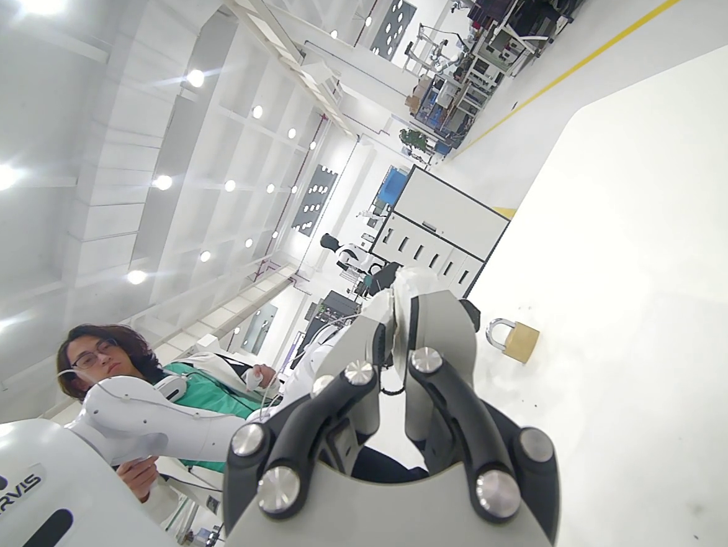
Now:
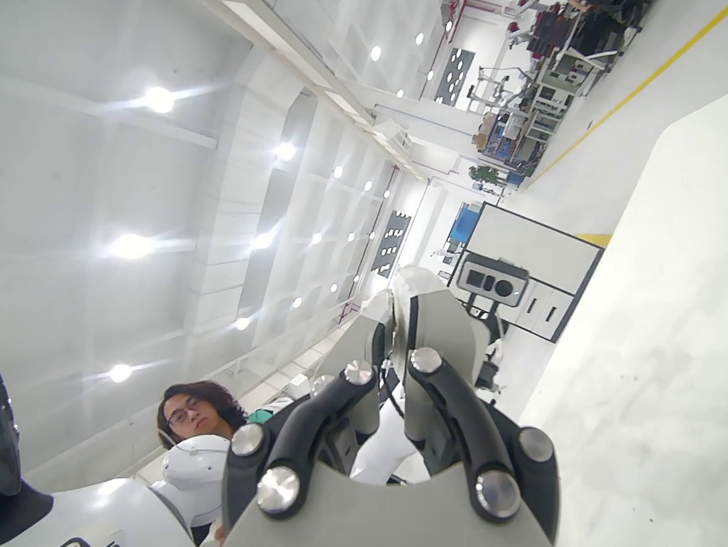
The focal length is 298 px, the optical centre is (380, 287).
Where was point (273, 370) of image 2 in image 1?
[176, 329]
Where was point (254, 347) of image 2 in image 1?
[152, 304]
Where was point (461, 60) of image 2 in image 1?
[402, 12]
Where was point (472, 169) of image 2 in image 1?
[403, 132]
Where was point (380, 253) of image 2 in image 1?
[302, 210]
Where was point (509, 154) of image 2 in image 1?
[440, 122]
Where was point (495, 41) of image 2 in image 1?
[438, 0]
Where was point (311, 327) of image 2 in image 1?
[223, 283]
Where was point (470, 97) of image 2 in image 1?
[407, 54]
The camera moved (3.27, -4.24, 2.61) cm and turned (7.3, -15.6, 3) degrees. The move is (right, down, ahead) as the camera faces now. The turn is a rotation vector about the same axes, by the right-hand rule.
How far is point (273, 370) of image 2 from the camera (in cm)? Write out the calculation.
Same point in image 1: (176, 329)
Lens distortion: too large to triangulate
Depth by eye ≈ 588.7 cm
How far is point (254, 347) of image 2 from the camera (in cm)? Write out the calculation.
Same point in image 1: (152, 304)
Lens distortion: too large to triangulate
Depth by eye ≈ 534.4 cm
